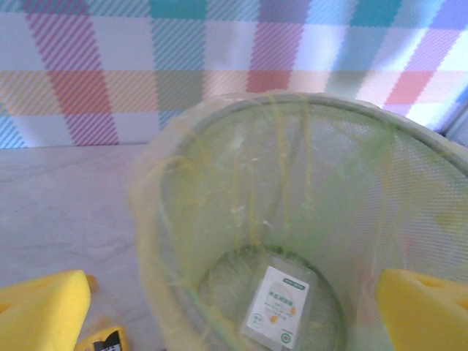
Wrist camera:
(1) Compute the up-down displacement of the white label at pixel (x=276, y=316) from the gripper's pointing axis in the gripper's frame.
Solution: 24.5 cm down
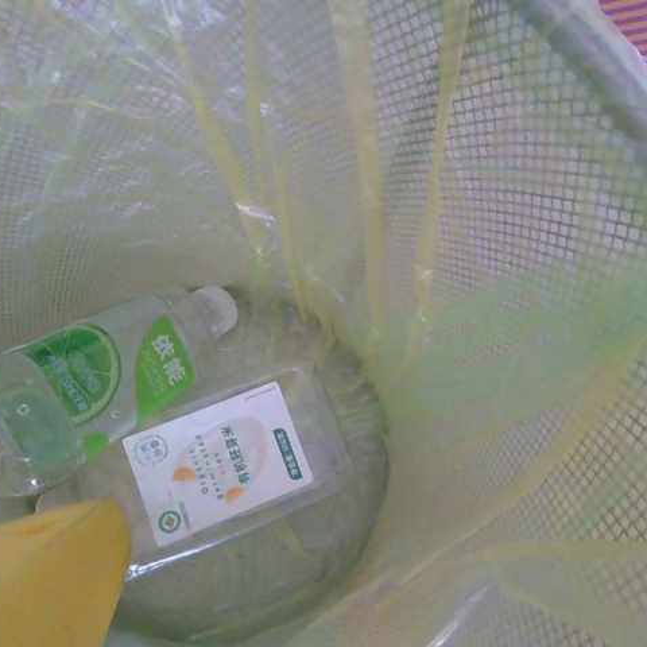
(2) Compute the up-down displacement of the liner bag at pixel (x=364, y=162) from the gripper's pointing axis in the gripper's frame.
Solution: 4.2 cm up
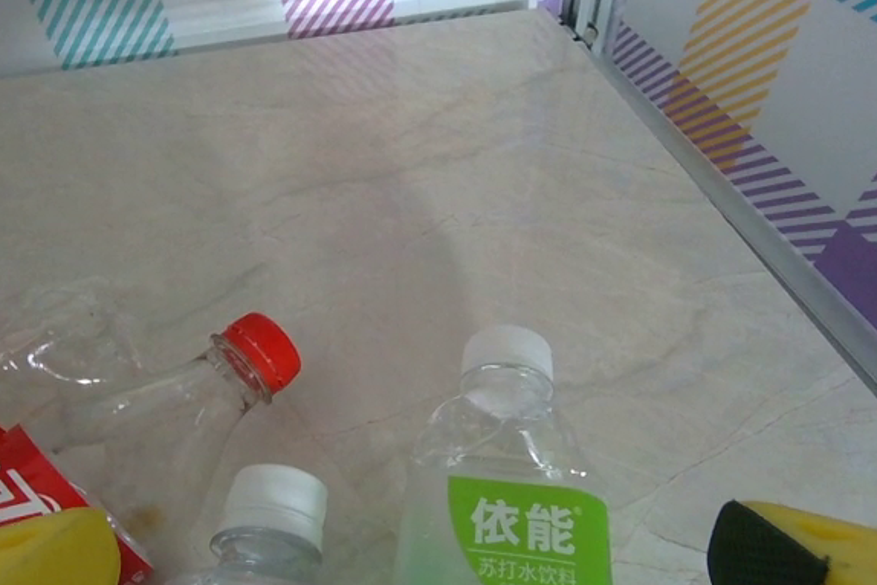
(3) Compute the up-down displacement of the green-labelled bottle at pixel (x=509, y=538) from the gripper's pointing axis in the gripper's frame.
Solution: 4.6 cm down
